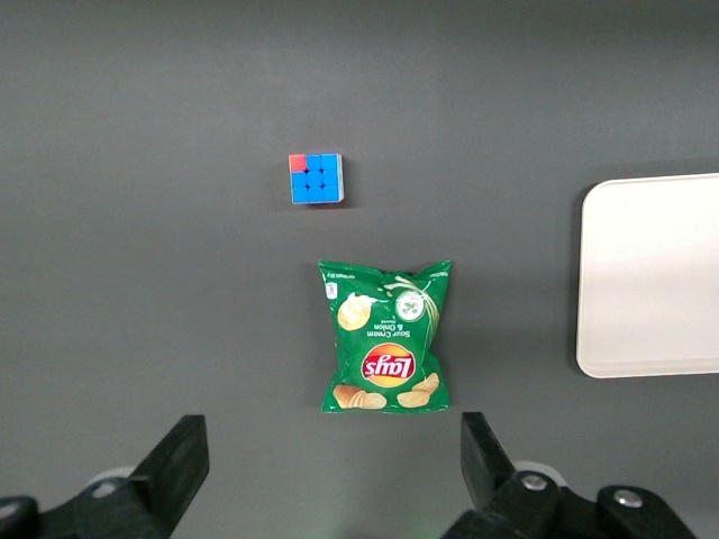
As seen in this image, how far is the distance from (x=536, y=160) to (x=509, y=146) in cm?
3.7

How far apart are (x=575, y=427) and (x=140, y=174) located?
0.67 metres

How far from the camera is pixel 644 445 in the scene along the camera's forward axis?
0.61 m

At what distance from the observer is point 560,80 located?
51.1 cm

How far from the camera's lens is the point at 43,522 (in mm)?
95

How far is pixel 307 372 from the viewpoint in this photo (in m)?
0.60

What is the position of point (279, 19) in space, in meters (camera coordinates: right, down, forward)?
(-0.097, -0.297, 0.502)

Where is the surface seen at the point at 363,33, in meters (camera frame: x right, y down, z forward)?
(0.001, -0.282, 0.504)

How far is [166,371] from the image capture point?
0.60m

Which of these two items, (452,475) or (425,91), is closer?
(425,91)

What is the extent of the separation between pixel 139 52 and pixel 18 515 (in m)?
0.56

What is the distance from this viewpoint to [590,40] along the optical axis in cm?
50.2

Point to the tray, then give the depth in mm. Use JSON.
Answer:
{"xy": [657, 281], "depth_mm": 558}

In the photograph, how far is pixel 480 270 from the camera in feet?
1.85

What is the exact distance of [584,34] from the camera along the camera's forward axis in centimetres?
50.0

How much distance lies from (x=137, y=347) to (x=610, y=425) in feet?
2.18

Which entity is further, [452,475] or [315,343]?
[452,475]

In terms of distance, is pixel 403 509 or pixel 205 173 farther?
pixel 403 509
